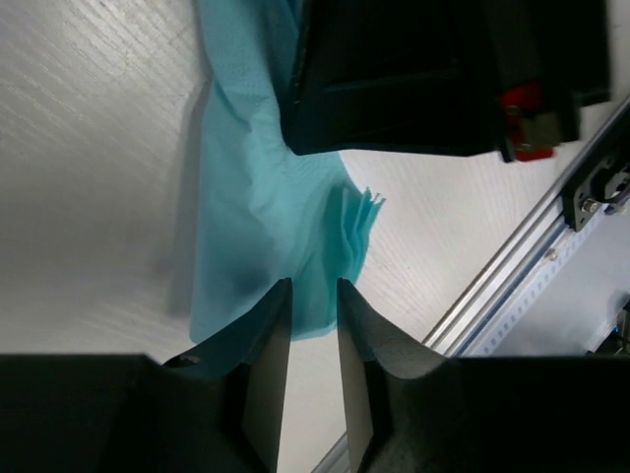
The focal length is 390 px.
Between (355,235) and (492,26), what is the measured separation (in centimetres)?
11.7

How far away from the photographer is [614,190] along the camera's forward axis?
35.0 cm

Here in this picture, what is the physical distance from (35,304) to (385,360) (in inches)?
4.63

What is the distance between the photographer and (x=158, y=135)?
0.123 meters

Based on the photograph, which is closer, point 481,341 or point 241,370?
point 241,370

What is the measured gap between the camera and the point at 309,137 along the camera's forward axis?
138 millimetres

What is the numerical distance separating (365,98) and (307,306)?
9.9 cm

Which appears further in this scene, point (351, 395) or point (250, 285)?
point (250, 285)

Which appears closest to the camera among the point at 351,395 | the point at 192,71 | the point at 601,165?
the point at 351,395

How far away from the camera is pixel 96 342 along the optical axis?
0.144 meters

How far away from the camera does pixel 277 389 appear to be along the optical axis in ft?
0.338

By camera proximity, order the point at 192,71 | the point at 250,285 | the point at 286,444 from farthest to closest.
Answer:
the point at 286,444 → the point at 250,285 → the point at 192,71

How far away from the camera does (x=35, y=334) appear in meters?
0.130

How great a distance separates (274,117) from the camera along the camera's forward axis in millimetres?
136

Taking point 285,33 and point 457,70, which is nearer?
point 457,70

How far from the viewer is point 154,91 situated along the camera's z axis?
11.6 cm

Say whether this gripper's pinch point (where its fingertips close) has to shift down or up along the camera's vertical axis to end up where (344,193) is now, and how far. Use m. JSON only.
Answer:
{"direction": "up", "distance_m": 0.040}

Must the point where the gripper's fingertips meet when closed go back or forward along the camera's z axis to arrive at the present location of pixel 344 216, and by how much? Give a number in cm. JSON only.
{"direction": "forward", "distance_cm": 3.1}

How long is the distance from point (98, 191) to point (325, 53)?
8.1cm

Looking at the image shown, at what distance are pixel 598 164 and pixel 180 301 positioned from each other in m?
0.345

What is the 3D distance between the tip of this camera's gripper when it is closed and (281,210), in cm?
3.4

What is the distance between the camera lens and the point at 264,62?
0.416 ft

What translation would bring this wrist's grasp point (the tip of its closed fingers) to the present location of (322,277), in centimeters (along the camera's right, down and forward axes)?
(0.4, -0.1, 3.3)

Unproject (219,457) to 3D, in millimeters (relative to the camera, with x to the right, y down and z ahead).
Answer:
(-15, 32, 57)

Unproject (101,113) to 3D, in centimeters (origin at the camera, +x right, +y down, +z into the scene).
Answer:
(-6.3, -3.8, 11.2)

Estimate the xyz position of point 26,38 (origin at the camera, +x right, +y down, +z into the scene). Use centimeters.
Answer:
(-7.2, -5.1, 9.5)

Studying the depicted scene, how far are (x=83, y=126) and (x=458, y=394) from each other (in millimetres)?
120
